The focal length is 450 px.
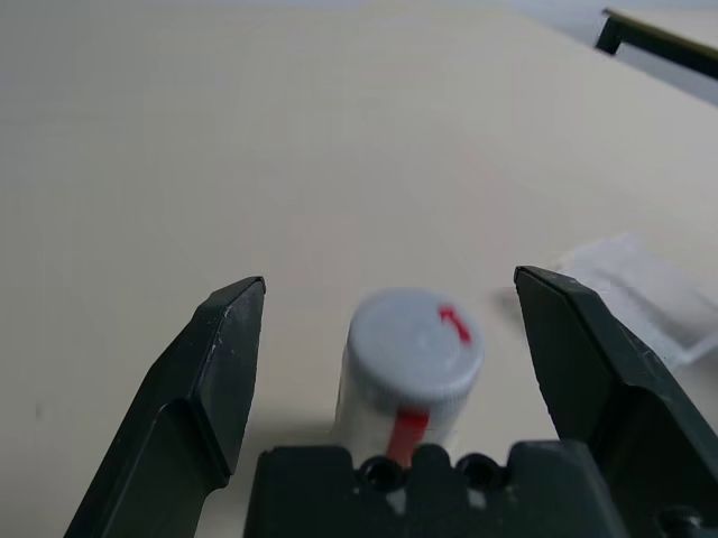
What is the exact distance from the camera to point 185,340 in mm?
89

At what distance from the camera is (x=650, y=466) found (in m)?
0.075

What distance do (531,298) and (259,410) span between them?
0.603 ft

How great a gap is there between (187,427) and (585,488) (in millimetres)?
65

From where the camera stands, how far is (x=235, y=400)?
9.6 centimetres

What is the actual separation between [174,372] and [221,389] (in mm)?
11

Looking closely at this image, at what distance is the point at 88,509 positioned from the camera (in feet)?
0.200

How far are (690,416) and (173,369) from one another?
0.089 metres

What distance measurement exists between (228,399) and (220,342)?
12 millimetres

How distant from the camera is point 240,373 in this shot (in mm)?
102

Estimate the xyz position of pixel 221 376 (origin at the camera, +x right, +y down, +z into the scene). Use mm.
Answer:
(-29, 21, 90)

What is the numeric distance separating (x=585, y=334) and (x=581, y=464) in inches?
1.41

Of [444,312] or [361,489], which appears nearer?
[361,489]

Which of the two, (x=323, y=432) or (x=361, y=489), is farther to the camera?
(x=323, y=432)

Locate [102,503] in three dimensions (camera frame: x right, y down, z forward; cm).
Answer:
(-3.6, 3.3, 6.1)

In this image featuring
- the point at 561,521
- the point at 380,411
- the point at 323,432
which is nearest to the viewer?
the point at 561,521

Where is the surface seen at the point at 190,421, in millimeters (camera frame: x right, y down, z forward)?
(-31, 28, 80)

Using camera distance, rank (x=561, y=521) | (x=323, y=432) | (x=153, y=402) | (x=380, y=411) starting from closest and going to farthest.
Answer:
1. (x=561, y=521)
2. (x=153, y=402)
3. (x=380, y=411)
4. (x=323, y=432)

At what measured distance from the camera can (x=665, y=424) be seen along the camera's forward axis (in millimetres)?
72

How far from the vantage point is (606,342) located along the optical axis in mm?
86

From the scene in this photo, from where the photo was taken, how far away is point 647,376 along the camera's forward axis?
7.8 cm

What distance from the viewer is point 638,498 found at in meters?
0.076
